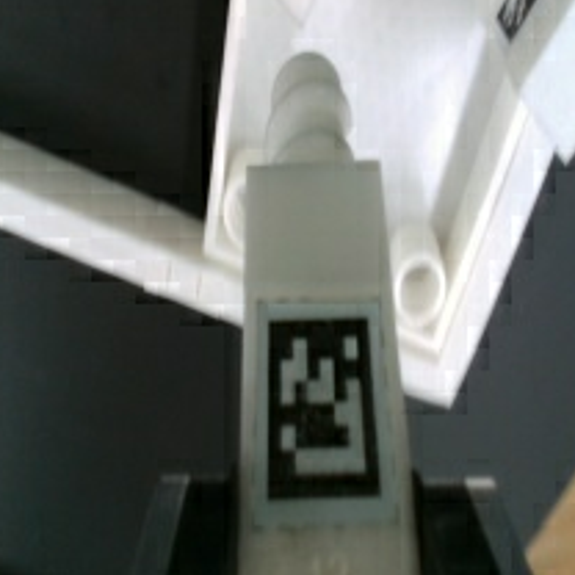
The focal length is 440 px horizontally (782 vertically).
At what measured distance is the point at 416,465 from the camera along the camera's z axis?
0.382 meters

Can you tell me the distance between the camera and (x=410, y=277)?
0.943 feet

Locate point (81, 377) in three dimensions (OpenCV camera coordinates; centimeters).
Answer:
(-17.0, 4.2, 36.6)

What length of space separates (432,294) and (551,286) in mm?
98

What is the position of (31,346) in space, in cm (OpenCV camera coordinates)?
(-20.6, 2.7, 35.8)

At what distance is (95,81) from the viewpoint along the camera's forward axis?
0.277m

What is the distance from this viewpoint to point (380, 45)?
0.843 ft

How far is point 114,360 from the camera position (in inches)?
14.10

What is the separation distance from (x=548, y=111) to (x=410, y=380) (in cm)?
16.1

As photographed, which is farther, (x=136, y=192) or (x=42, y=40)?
(x=136, y=192)

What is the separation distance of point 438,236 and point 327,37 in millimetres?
111

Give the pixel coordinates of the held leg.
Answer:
[316,333]

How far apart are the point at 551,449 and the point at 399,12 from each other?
25.7 centimetres

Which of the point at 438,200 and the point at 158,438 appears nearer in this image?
the point at 438,200

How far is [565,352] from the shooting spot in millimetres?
330

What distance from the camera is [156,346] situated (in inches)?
13.80

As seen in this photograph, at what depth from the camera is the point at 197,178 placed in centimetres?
29.6
